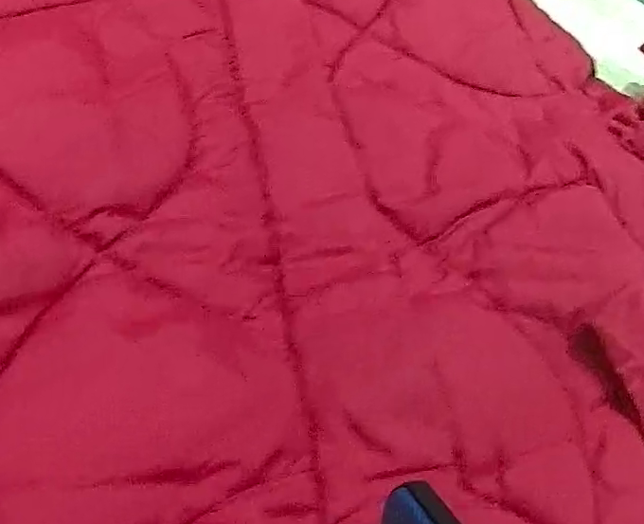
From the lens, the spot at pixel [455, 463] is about 15 cm away.
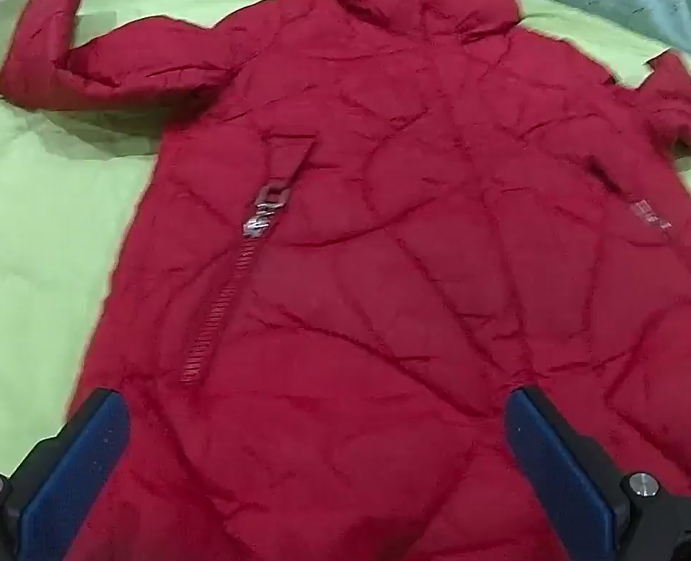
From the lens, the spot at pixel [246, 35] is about 37 cm away.
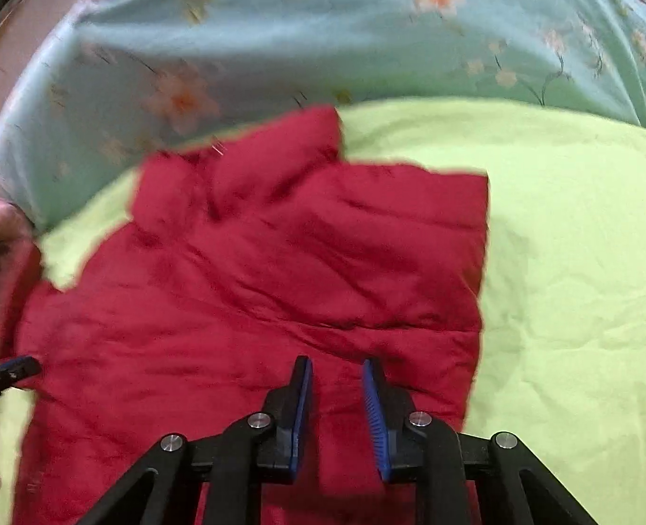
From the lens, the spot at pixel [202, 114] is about 31 cm away.
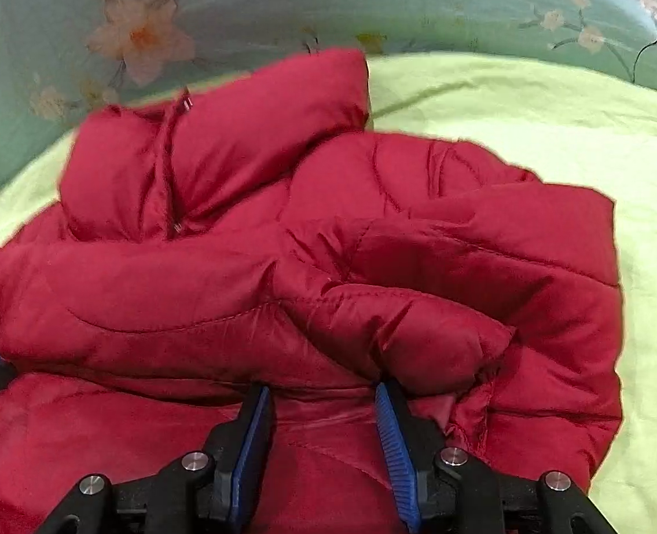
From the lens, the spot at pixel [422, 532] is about 6 cm away.
